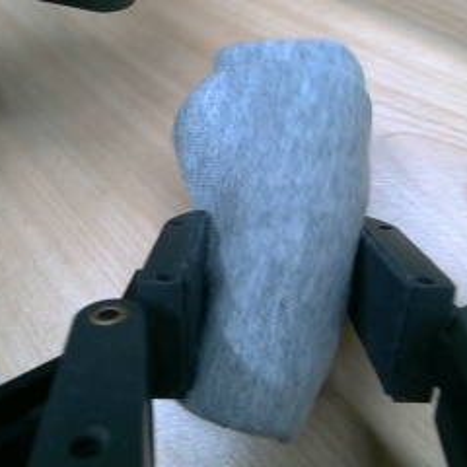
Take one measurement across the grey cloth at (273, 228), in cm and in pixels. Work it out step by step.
Physical span ≈ 7.9 cm
Edges: (273, 41), (273, 436)
Span in pixels = 436 − 41 = 395 px
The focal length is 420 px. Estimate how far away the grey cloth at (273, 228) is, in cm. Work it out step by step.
Distance from the camera = focal length × physical span / span in pixels = 420 × 7.9 / 395 = 8.4 cm
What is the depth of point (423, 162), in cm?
12.7
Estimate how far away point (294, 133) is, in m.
0.082
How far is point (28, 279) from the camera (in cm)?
14.3
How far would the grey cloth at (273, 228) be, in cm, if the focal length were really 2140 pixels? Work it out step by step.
Distance from the camera = focal length × physical span / span in pixels = 2140 × 7.9 / 395 = 42.8 cm
